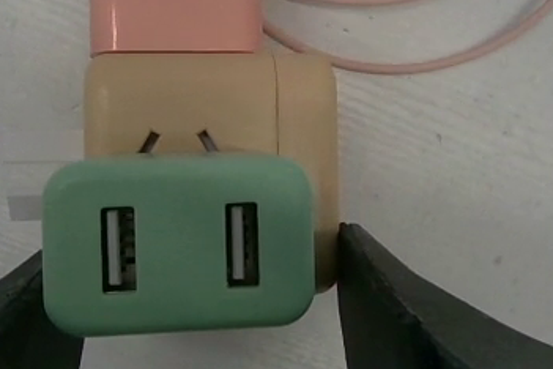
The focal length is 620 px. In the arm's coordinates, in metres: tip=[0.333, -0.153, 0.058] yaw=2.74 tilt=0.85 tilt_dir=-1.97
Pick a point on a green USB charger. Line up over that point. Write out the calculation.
Green USB charger: pixel (159, 243)
Where the gripper would land: (218, 235)
Offset right in the image ≈ -0.007 m
Offset up in the image ≈ 0.007 m
Image right, in the arm's axes = (cos(yaw), sin(yaw)) = (cos(2.74), sin(2.74)) = (-0.920, 0.391)
Image up, in the arm's axes = (-sin(yaw), cos(yaw)) = (-0.391, -0.920)
Move = offset right × image right + offset up × image up = -0.007 × (-0.920, 0.391) + 0.007 × (-0.391, -0.920) = (0.004, -0.009) m
New position = tip + move = (0.333, -0.153) + (0.004, -0.009) = (0.337, -0.162) m
Distance to move = √(0.004² + (-0.009)²) = 0.010 m
Lined up already (within 0.02 m)? 0.010 < 0.02, so yes
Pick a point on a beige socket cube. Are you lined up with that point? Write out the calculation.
Beige socket cube: pixel (254, 101)
Where the gripper would land: (218, 235)
Offset right in the image ≈ 0.008 m
Offset up in the image ≈ 0.032 m
Image right, in the arm's axes = (cos(yaw), sin(yaw)) = (cos(2.74), sin(2.74)) = (-0.920, 0.391)
Image up, in the arm's axes = (-sin(yaw), cos(yaw)) = (-0.391, -0.920)
Move = offset right × image right + offset up × image up = 0.008 × (-0.920, 0.391) + 0.032 × (-0.391, -0.920) = (-0.020, -0.026) m
New position = tip + move = (0.333, -0.153) + (-0.020, -0.026) = (0.313, -0.179) m
Distance to move = √((-0.020)² + (-0.026)²) = 0.033 m
Lined up (within 0.02 m)? 0.033 ≥ 0.02, so no
